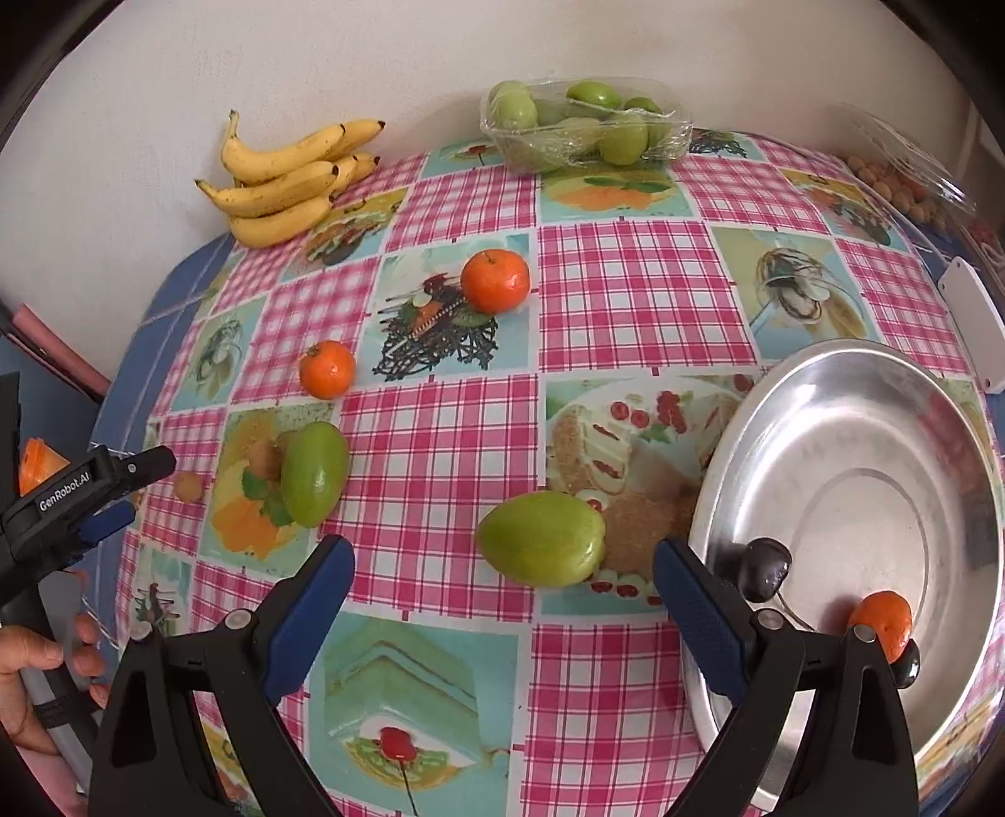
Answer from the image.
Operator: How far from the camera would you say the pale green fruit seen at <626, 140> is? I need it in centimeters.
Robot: Around 23.8 centimeters.
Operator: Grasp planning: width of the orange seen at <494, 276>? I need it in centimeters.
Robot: Around 4.0 centimeters.
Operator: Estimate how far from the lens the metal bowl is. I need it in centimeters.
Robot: Around 14.9 centimeters.
